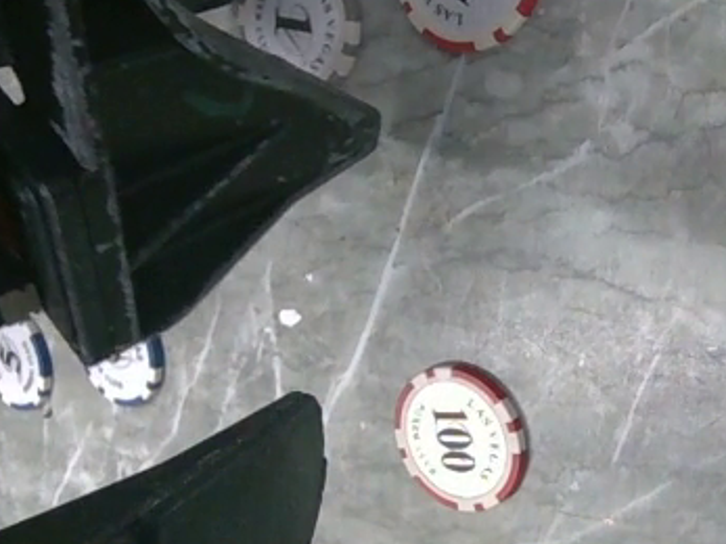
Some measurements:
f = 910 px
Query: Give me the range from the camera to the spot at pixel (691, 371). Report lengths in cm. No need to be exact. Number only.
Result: 19
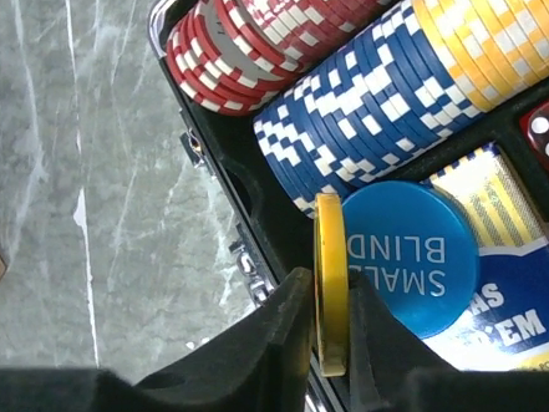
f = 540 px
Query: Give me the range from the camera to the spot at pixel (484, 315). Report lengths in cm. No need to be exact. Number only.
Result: 15
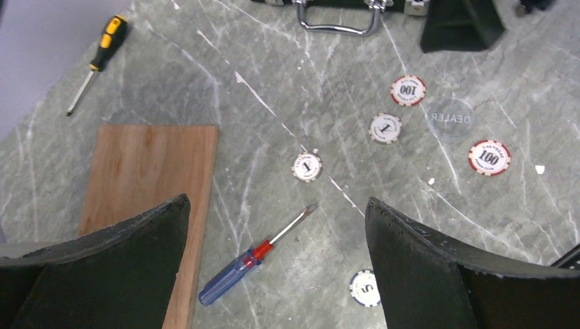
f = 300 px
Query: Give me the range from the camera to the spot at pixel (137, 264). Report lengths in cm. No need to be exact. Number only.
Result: 10
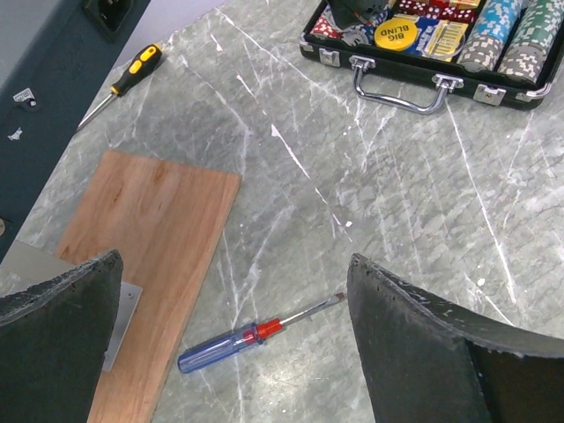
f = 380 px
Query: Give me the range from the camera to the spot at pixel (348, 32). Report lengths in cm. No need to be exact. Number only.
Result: 49
